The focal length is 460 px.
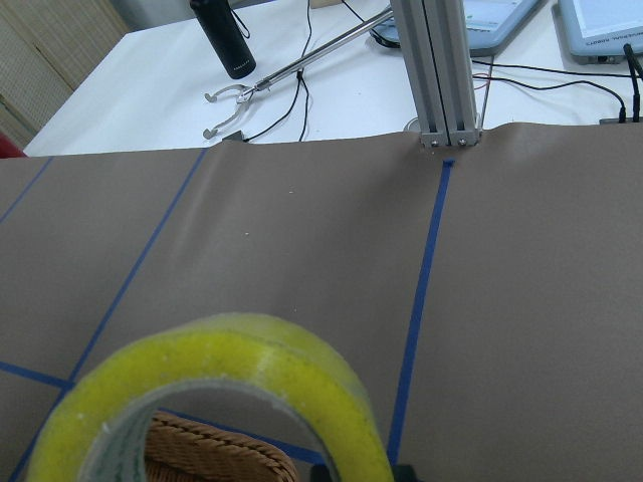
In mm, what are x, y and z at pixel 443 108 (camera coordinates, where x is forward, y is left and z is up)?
(522, -137, 147)

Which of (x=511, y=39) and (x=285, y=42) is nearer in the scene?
(x=511, y=39)

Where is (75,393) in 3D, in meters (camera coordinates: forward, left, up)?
(0.140, 0.075, -0.047)

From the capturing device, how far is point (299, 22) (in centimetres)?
112.6

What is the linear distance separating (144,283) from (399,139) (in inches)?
15.20

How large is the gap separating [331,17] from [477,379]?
37.23 inches

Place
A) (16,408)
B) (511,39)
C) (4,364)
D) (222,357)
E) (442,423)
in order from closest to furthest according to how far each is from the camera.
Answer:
1. (222,357)
2. (442,423)
3. (16,408)
4. (4,364)
5. (511,39)

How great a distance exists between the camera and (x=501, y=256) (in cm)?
45.4

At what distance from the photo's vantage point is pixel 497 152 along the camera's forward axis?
53.3cm

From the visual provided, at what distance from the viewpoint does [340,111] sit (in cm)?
85.7

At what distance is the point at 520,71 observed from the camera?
741 millimetres

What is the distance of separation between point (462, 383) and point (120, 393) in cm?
32.4

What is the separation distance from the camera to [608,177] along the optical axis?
0.465 metres

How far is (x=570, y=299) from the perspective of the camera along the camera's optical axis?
40.5 centimetres

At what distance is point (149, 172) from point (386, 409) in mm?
568

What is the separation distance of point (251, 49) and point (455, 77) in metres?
0.774

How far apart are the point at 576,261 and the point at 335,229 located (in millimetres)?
254

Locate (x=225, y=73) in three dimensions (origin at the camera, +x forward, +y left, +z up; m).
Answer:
(1.110, 0.230, 0.397)

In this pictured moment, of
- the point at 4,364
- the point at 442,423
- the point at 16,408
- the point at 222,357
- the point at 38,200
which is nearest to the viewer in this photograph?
the point at 222,357

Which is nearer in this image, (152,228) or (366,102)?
(152,228)

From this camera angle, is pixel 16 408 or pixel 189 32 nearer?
pixel 16 408

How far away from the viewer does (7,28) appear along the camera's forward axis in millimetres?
1640

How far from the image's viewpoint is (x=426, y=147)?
0.574m
